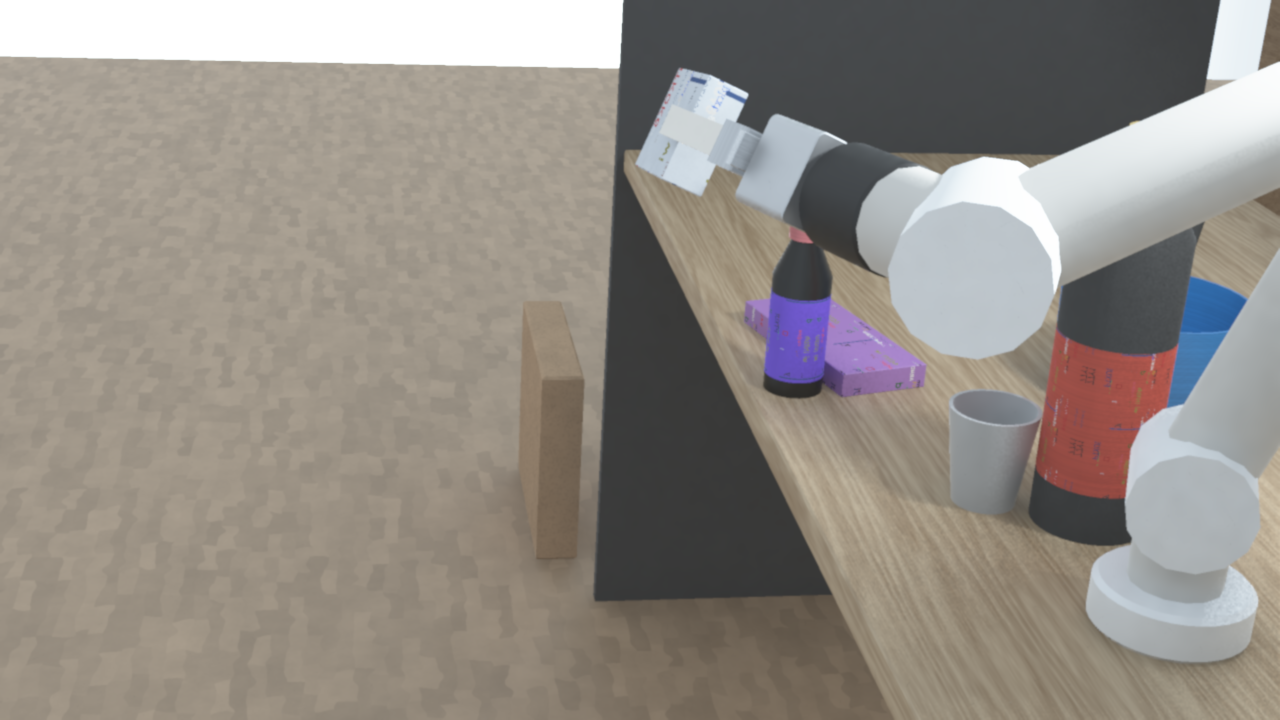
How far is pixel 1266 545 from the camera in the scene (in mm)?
1326

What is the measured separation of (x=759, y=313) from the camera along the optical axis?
5.503ft

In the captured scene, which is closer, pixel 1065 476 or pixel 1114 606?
pixel 1114 606

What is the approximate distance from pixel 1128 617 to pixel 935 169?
1184mm

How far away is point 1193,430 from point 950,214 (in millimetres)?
345

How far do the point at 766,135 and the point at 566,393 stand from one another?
1.500 metres

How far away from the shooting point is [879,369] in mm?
1555

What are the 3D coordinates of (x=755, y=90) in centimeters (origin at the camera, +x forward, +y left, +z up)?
(227.2, -15.0, 35.0)

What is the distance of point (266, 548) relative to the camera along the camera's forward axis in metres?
2.623

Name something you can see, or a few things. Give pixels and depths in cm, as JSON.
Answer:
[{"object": "cup", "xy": [990, 448], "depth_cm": 132.1}, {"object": "box", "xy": [677, 154], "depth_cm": 115.5}]

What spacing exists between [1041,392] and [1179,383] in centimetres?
13.5

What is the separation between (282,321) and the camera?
11.438ft

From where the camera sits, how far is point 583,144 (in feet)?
15.902

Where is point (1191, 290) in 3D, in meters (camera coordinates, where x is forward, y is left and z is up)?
(1.615, -0.510, 0.064)

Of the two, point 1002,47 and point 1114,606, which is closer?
point 1114,606

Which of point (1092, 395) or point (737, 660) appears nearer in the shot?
point (1092, 395)

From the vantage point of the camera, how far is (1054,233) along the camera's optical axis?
902 millimetres

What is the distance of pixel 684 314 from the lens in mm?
2378
